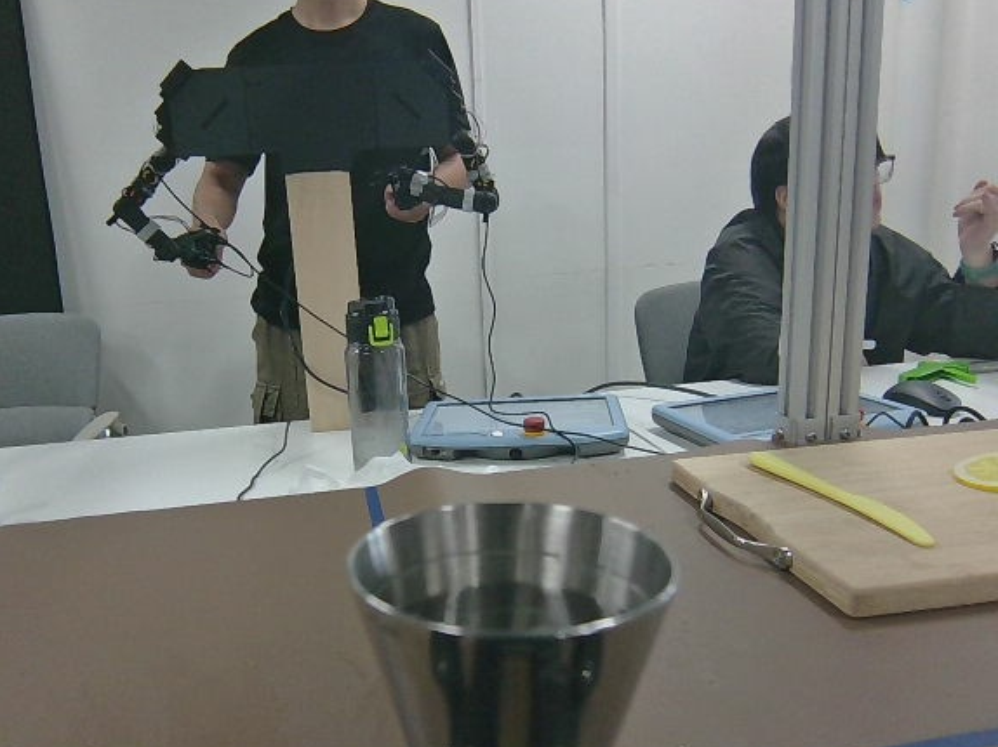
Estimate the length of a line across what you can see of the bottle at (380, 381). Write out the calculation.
Actual span ≈ 6.6 cm
Edges: (349, 384), (406, 380)
Apparent span = √((406 - 349)² + (384 - 380)²) = 57 px
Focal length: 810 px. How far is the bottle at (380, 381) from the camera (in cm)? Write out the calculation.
Depth = focal length · actual span / apparent span = 810 · 6.6 / 57 = 93.8 cm
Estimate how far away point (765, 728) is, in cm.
34.2
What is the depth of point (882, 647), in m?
0.40
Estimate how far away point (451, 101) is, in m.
1.20
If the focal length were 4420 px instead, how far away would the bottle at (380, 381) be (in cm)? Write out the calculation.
Depth = focal length · actual span / apparent span = 4420 · 6.6 / 57 = 511.8 cm
